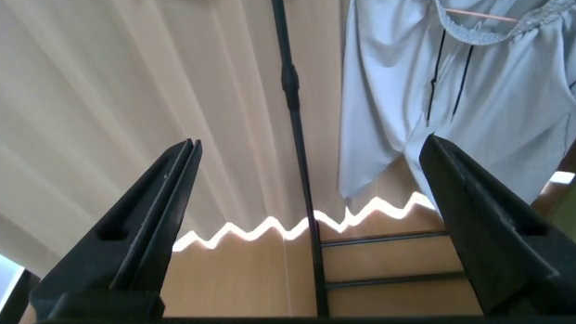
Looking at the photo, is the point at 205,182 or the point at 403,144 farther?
the point at 205,182

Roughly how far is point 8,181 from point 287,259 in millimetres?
946

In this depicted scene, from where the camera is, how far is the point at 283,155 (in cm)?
95.1

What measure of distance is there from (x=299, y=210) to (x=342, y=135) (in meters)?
0.44

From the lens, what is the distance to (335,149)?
3.121 feet

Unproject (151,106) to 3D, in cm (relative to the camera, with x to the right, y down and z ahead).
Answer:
(-34.7, -14.3, 76.8)

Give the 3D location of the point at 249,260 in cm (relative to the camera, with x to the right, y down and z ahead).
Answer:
(-15.7, 39.7, 122.5)

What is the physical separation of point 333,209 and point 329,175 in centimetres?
21.2

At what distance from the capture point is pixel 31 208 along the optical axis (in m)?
1.00

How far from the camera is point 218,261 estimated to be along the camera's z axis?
4.075 feet

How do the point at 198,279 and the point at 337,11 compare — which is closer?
the point at 337,11

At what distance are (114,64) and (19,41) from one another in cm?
17.6

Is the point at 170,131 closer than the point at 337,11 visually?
No

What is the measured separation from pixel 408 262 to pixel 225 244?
0.73 meters

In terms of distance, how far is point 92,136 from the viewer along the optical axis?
2.683ft

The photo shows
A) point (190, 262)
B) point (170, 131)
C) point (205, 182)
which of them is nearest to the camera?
point (170, 131)

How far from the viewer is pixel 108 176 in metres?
0.94

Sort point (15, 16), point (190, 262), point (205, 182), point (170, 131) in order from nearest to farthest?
point (15, 16)
point (170, 131)
point (205, 182)
point (190, 262)

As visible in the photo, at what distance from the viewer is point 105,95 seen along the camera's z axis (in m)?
0.73

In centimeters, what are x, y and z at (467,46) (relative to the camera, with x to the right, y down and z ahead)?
(30.1, -19.4, 50.3)

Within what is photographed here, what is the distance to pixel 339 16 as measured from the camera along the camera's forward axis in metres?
0.64

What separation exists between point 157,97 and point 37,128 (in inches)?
13.11

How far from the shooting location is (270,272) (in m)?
1.18
